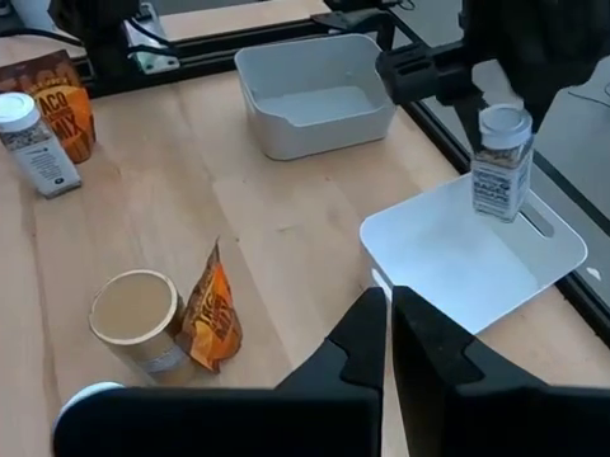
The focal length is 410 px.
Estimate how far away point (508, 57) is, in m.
0.257
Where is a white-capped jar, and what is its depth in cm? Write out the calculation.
Pixel: (9, 112)
Endpoints: (14, 158), (50, 129)
Apparent span = sqrt((50 - 14)^2 + (158 - 129)^2) = 46 px
Real span: about 4.5 cm
Distance from the camera = focal length * real span / apparent span = 410 * 4.5 / 46 = 40.1 cm
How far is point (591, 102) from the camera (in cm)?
217.5
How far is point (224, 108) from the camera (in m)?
0.579
